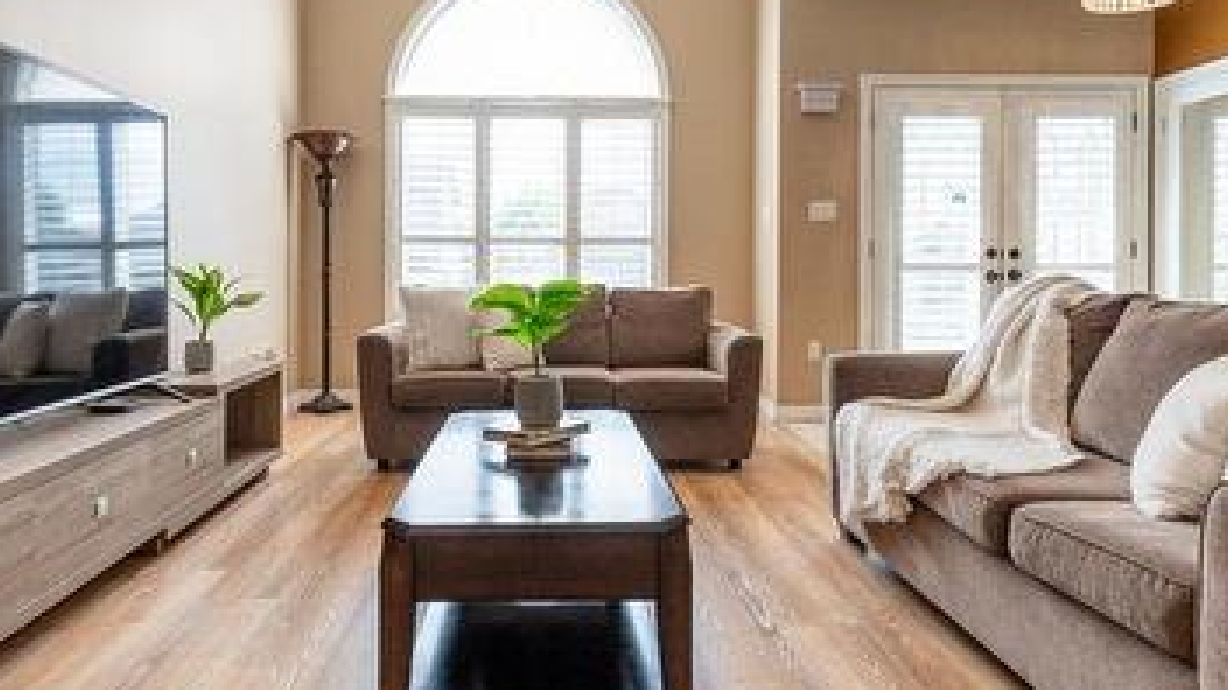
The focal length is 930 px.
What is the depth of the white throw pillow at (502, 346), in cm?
444.5
